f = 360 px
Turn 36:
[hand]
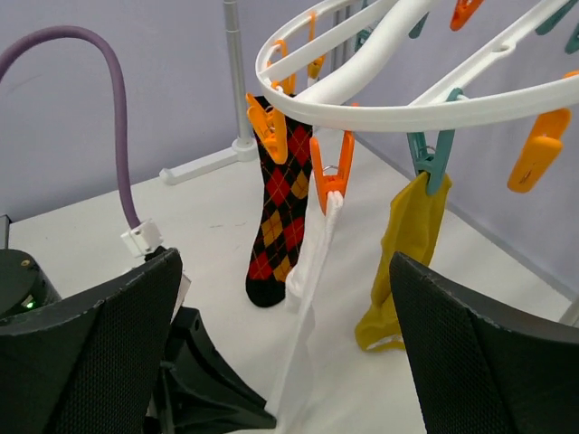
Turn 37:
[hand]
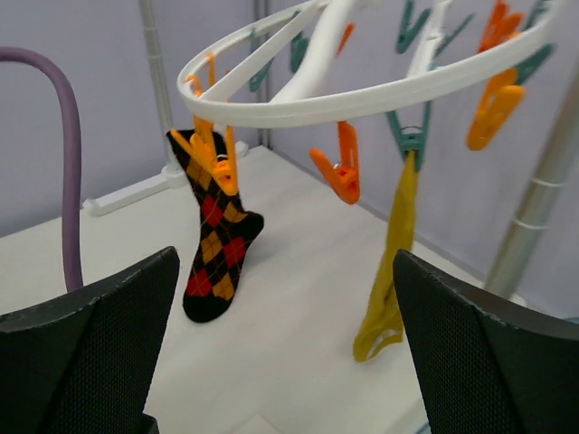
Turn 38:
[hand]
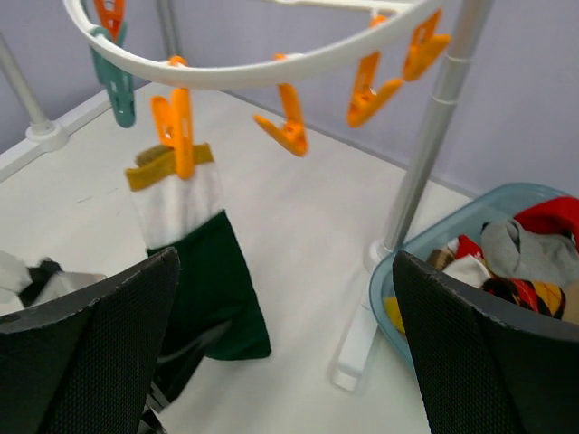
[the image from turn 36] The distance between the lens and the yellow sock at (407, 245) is 28 cm.
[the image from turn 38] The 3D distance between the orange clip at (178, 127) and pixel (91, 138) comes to 50 cm.
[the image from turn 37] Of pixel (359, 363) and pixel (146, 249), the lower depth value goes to pixel (359, 363).
